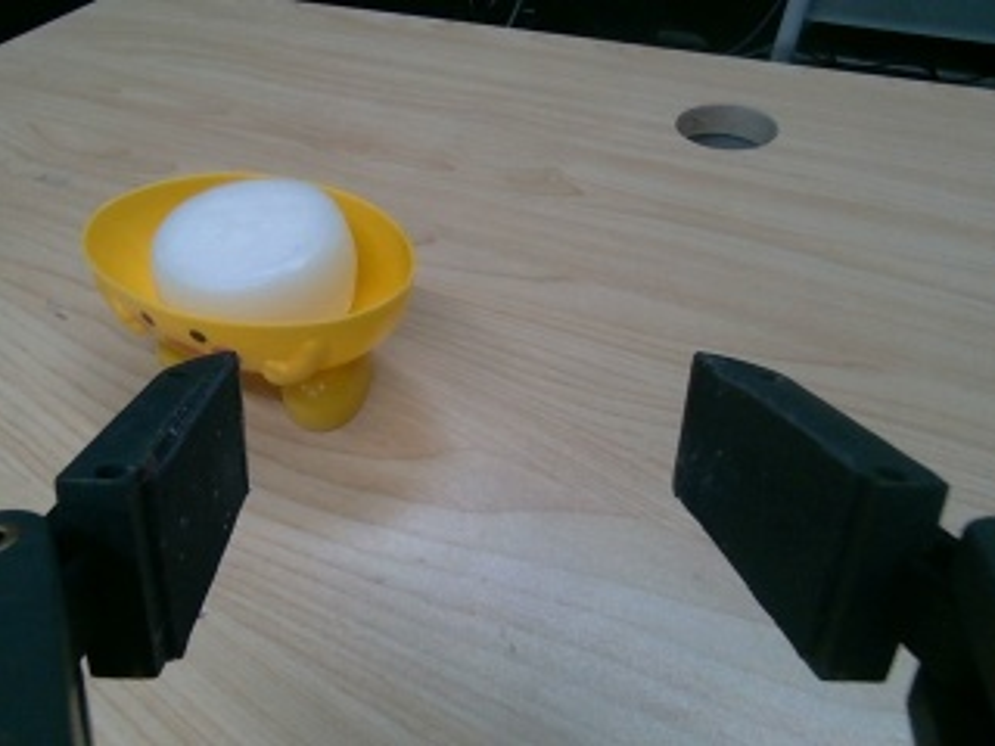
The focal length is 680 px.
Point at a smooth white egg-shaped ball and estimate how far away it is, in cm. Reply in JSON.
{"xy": [253, 256], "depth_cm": 20.6}
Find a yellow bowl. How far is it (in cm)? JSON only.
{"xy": [309, 355], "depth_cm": 20.2}
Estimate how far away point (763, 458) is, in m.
0.081
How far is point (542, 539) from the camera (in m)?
0.201
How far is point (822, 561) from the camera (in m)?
0.072
